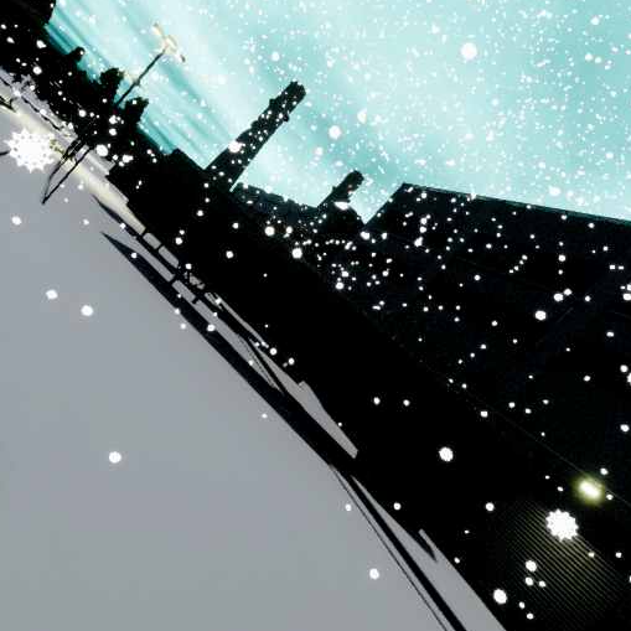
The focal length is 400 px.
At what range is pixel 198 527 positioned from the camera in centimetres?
438

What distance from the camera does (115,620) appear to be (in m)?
2.73

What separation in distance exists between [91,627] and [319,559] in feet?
13.9

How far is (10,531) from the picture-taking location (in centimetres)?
265

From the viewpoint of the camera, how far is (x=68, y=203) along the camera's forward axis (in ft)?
43.9

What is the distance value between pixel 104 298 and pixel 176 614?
701 centimetres

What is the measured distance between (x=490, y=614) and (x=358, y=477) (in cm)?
658

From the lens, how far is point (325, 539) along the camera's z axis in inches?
273

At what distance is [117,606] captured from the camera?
9.26ft

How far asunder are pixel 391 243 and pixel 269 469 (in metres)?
22.1

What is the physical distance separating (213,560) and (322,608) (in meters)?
1.92

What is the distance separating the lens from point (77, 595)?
8.72ft

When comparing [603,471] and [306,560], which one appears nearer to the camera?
[306,560]

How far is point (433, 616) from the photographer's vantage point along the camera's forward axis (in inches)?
312

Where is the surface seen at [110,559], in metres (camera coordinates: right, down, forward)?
(-1.71, 2.04, 3.11)

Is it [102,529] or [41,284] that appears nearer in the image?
[102,529]

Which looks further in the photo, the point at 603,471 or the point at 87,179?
the point at 87,179

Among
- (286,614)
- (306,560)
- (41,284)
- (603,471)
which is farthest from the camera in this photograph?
(603,471)

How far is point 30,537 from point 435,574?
9.77 metres

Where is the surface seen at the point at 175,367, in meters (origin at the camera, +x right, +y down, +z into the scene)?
(-3.04, 1.13, 8.32)

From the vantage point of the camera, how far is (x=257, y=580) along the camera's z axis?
14.6 feet

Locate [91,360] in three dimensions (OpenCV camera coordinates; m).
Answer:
(-3.37, 0.67, 5.68)

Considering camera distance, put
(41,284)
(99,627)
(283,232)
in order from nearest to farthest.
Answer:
(99,627) → (41,284) → (283,232)
